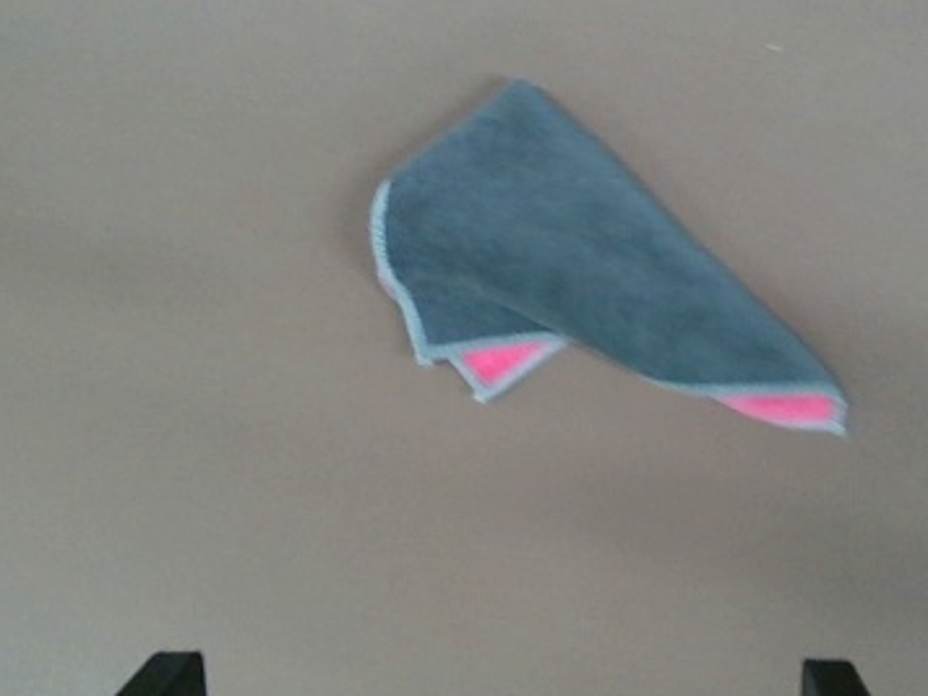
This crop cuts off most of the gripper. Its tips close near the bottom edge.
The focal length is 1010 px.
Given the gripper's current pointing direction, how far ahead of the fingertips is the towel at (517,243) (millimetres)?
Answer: 305
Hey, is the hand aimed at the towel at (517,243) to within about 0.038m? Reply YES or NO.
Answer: NO
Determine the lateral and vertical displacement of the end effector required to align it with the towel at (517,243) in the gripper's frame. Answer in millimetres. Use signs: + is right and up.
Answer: [-15, 56]
